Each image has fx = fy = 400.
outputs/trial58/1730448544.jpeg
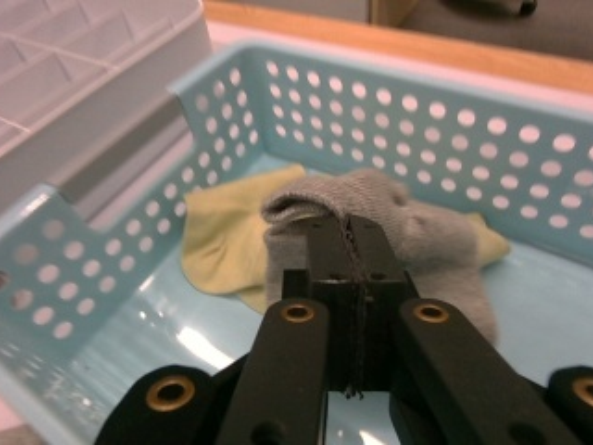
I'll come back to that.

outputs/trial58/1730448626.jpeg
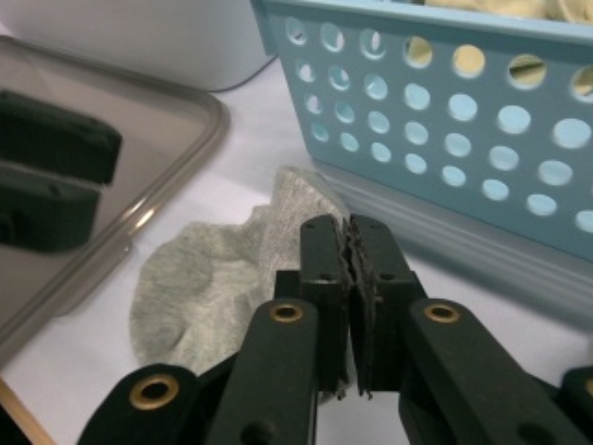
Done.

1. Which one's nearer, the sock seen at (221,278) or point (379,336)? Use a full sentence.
Comparing the sock seen at (221,278) and point (379,336), the smaller distance from the camera belongs to point (379,336).
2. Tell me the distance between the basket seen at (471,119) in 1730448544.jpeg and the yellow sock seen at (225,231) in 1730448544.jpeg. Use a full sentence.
In the real scene, the basket seen at (471,119) in 1730448544.jpeg and the yellow sock seen at (225,231) in 1730448544.jpeg are separated by 5.8 in, point to point.
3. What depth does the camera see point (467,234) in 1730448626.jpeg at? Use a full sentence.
In camera coordinates, point (467,234) in 1730448626.jpeg has a depth of 6.1 in.
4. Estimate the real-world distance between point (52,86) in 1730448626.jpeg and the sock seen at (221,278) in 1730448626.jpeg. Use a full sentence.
The estimated distance from the sock seen at (221,278) in 1730448626.jpeg to point (52,86) in 1730448626.jpeg is 9.5 in.
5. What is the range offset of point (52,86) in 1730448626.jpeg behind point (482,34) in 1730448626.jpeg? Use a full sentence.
Seen from the camera, point (52,86) in 1730448626.jpeg lies further off than point (482,34) in 1730448626.jpeg by about 7.7 in.
